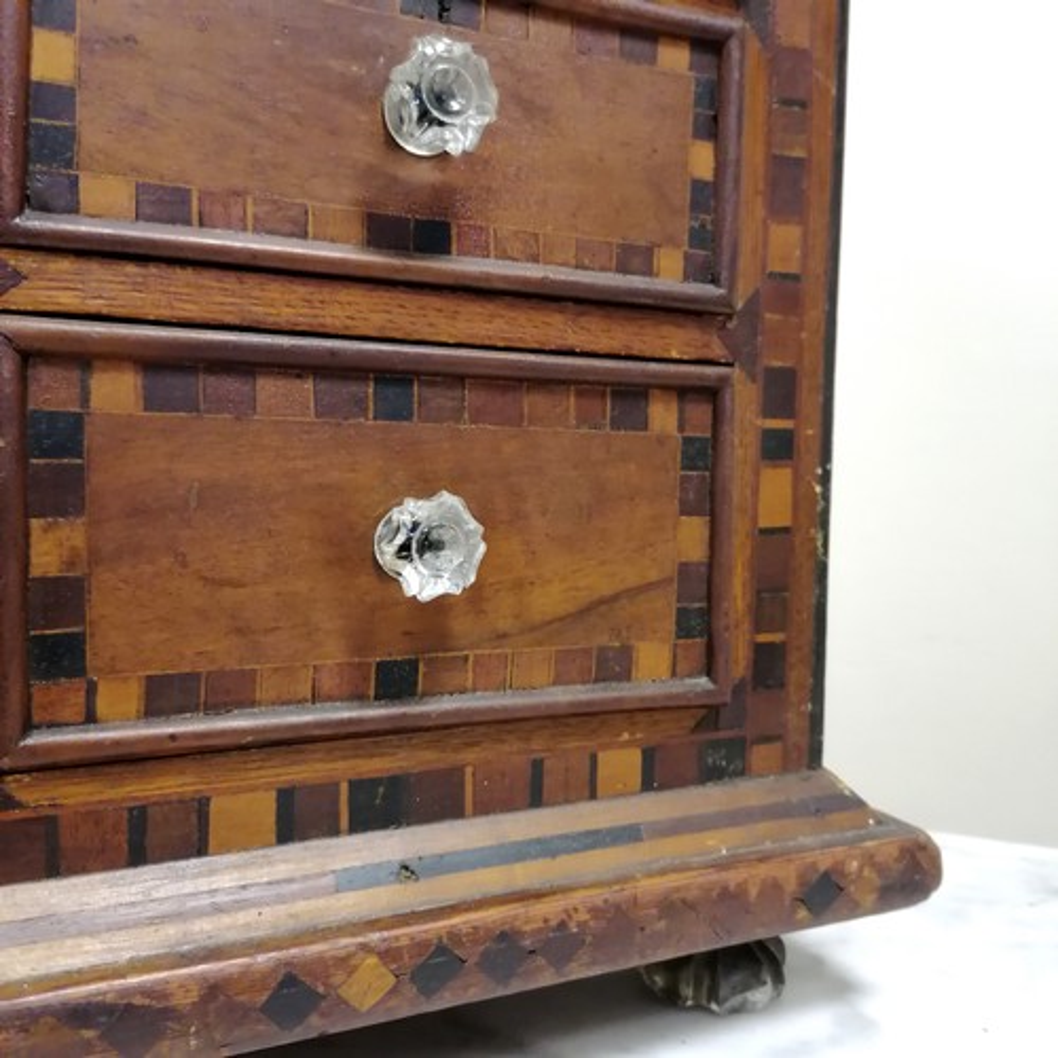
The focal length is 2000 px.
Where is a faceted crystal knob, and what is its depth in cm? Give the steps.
Position in the image: (439, 98)
Endpoints: (417, 153), (460, 41)
Apparent span = sqrt((460 - 417)^2 + (153 - 41)^2) = 120 px
Actual span ≈ 2.4 cm
Depth = focal length * actual span / apparent span = 2000 * 2.4 / 120 = 40.0 cm
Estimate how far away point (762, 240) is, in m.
0.447
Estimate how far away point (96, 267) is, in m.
0.376
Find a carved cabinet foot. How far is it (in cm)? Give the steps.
Position in the image: (722, 978)
Endpoints: (648, 984), (783, 972)
Apparent span = sqrt((783 - 648)^2 + (984 - 972)^2) = 136 px
Actual span ≈ 3.2 cm
Depth = focal length * actual span / apparent span = 2000 * 3.2 / 136 = 47.1 cm
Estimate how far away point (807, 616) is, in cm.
46.1
